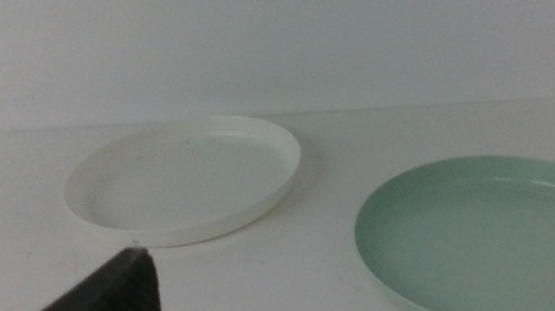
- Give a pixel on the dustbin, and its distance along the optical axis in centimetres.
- I can't see the dustbin here.
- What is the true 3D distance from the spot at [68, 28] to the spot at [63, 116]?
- 9 cm
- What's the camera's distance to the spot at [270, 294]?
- 41 cm
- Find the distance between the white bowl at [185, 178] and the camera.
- 55 cm
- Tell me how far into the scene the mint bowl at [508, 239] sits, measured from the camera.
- 43 cm
